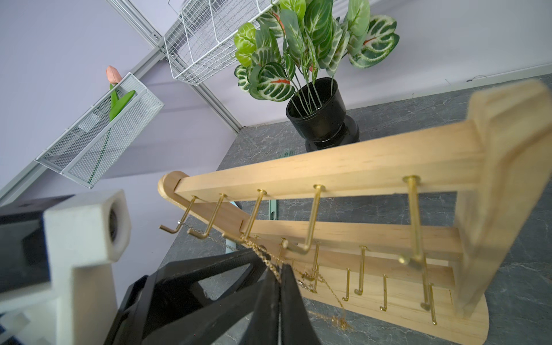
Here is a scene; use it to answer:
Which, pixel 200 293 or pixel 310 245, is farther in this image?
pixel 200 293

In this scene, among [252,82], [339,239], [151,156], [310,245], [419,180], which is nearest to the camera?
[419,180]

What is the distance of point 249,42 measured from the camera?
0.877 feet

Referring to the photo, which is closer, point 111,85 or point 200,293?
point 200,293

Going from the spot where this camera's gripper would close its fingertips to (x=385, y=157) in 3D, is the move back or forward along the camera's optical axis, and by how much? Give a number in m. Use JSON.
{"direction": "back", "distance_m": 0.017}

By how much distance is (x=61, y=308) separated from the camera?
0.073 meters

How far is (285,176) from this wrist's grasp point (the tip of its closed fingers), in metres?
0.048

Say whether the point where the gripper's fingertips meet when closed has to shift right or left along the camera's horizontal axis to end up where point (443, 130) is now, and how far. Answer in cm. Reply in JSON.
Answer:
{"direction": "right", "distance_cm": 6.0}

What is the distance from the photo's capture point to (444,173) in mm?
70

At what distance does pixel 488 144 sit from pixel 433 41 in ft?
1.429

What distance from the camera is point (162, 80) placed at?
675 millimetres

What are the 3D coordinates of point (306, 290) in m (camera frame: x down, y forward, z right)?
(0.189, 0.319, 0.048)

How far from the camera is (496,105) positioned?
5.4 cm

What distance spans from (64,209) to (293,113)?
0.285m

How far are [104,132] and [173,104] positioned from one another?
29.3cm

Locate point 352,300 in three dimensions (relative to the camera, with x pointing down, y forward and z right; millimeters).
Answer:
(175, 274, 106)

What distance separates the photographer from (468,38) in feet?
1.098

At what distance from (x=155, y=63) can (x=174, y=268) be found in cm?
72.1

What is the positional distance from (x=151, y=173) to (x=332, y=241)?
2.227ft

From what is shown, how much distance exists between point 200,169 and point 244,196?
696 mm

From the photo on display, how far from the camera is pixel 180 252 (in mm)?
593

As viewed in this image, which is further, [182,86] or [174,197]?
[182,86]

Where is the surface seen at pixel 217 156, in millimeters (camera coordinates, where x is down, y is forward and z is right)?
(-46, 827, -256)

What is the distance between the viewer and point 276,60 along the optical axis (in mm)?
281

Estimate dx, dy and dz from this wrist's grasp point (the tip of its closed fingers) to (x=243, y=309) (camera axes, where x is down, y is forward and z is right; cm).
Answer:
(3.4, 2.8, -2.2)

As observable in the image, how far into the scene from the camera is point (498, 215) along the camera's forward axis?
0.070 metres

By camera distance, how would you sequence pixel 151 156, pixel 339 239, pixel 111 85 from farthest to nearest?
pixel 151 156
pixel 111 85
pixel 339 239
